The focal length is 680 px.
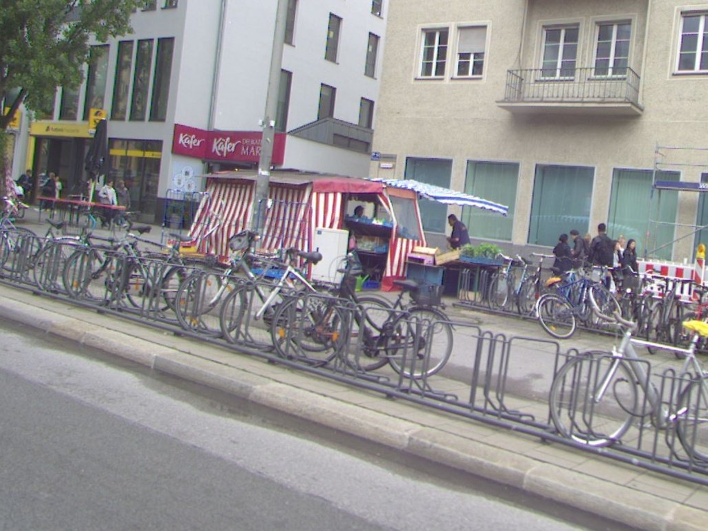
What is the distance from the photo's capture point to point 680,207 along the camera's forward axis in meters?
18.1

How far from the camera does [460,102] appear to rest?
23105 mm

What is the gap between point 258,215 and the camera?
14.4 metres

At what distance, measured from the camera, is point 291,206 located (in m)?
14.7

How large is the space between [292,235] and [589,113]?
10.6m

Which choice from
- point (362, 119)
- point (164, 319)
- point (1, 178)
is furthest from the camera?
point (362, 119)

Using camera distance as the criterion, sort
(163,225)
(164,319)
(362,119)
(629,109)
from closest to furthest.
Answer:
(164,319), (629,109), (163,225), (362,119)

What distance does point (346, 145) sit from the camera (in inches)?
1342

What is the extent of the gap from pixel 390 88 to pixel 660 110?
10190mm

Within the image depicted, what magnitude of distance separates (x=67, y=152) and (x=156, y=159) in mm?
10174

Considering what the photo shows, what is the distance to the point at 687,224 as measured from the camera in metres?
18.0

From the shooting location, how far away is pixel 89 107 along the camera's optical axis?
35308 millimetres

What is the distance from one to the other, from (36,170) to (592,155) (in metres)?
29.7

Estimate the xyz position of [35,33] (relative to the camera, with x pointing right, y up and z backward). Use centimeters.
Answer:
(-855, 613, -2008)

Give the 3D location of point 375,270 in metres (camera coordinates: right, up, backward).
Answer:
(0.51, -0.11, -15.03)

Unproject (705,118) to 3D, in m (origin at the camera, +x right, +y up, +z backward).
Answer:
(9.82, 3.96, -17.70)

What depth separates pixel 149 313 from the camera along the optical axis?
315 inches

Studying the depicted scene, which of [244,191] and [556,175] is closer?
[244,191]

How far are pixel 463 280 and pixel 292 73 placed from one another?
22.0 metres

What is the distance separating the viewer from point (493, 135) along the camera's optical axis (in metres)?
22.2

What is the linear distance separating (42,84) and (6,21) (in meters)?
1.77

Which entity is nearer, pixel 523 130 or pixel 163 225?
pixel 523 130

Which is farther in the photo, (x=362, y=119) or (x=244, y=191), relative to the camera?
(x=362, y=119)
